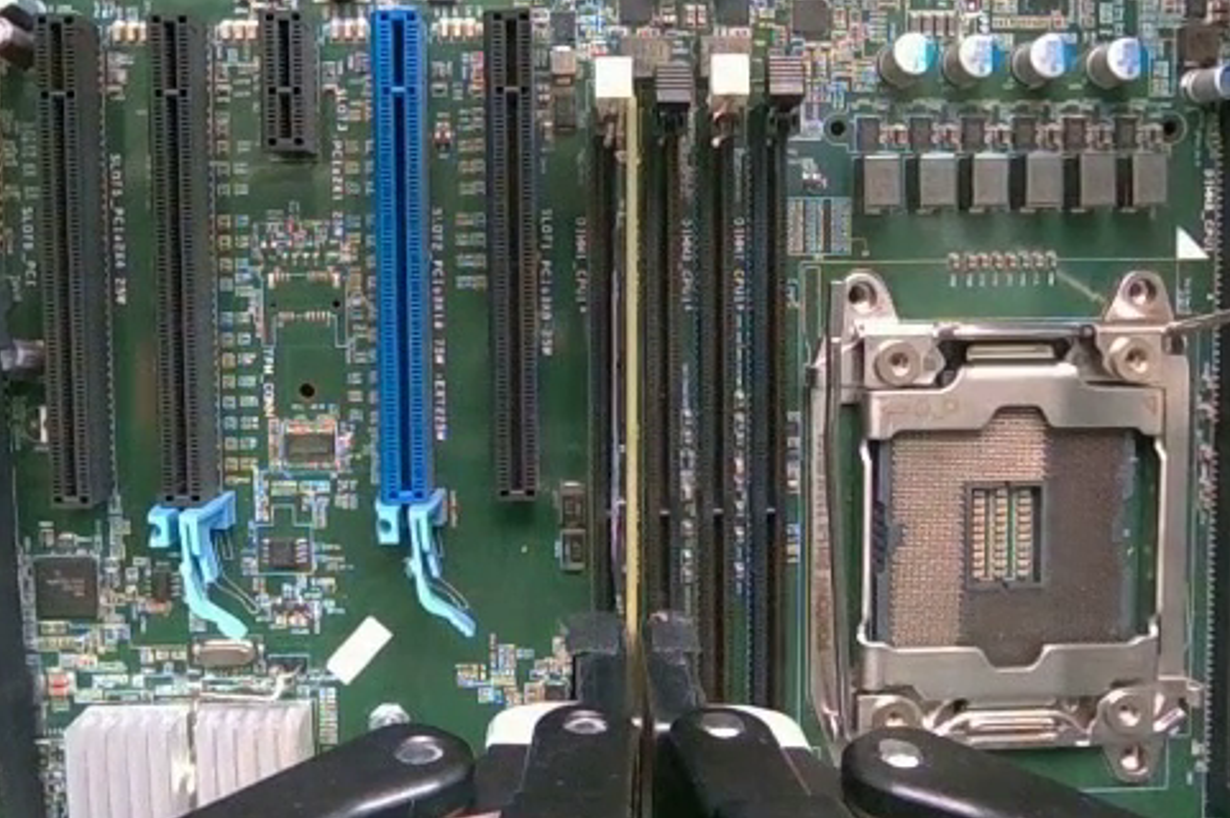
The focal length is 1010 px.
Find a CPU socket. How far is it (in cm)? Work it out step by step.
Pixel: (1001, 474)
Edges: (813, 529), (1186, 526)
Size in pixels = √((1186 − 813)² + (529 − 526)²) = 373 px
Physical size ≈ 7.6 cm
Depth = focal length × physical size / size in pixels = 1010 × 7.6 / 373 = 20.6 cm
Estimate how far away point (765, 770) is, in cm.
10.1
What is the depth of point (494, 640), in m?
0.199
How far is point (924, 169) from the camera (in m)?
0.191
